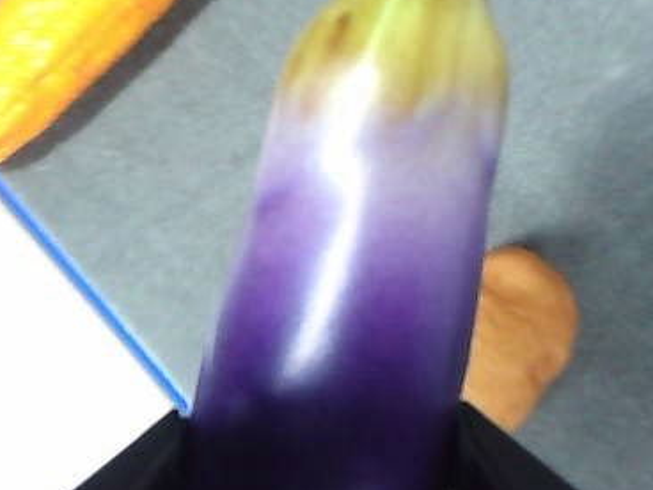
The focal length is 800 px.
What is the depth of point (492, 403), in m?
0.26
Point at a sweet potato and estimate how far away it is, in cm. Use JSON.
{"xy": [526, 332], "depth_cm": 26.5}
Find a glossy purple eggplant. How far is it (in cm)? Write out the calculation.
Pixel: (345, 352)
Edge pixels: (244, 251), (478, 279)
Size in pixels = sqrt((478 - 244)**2 + (279 - 251)**2) = 236 px
Real size ~ 3.3 cm
Depth = focal length * real size / size in pixels = 800 * 3.3 / 236 = 11.2 cm
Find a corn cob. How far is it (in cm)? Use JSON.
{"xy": [61, 20], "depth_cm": 28.9}
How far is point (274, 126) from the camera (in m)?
0.12
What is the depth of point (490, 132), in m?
0.11
